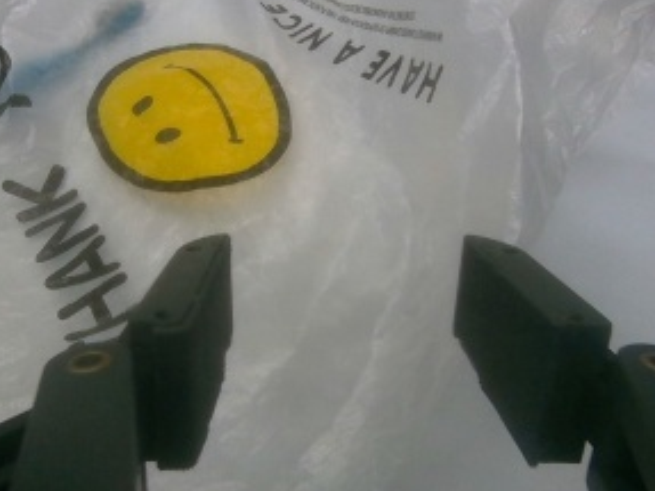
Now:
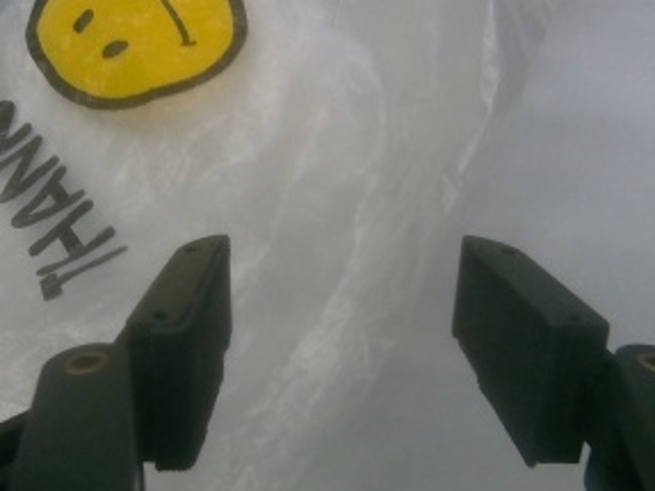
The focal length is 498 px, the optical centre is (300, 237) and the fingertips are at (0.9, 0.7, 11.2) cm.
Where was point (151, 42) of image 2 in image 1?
[202, 134]
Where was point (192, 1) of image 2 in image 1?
[244, 103]
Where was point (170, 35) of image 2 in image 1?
[219, 130]
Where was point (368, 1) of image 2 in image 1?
[404, 128]
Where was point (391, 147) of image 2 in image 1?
[414, 269]
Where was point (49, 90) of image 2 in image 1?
[100, 162]
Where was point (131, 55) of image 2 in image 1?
[182, 144]
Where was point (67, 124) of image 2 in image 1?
[112, 197]
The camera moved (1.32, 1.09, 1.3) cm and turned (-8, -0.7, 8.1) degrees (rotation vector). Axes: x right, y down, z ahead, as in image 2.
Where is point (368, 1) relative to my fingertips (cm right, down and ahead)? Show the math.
Same point in image 1: (404, 128)
Lens distortion: small
With the camera's turn undone = (404, 128) rotated by (8, 0.7, -8.1) degrees = (393, 37)
Parallax in y = 37 - 1 = 36 px
Pixels from centre = 37 - 237 = -200 px
Depth = (focal length * move down - pixels from centre * move ahead) / parallax = (498 * 1.09 - (-200) * 1.3) / 36 = (542.82 - (-260)) / 36 = 802.82 / 36 = 22.3 cm
Right of the camera = (x - centre x) * depth / focal length = (368 - 300) * 22.3 / 498 = 3.0 cm
Down from the camera = (y - centre y) * depth / focal length = (1 - 237) * 22.3 / 498 = -10.6 cm
Offset = (right, down, depth) - fingertips = (3.0, -10.6, 22.3) - (0.9, 0.7, 11.2) = (2.1, -11.3, 11.1) cm
Is that point where the fingertips would close? no
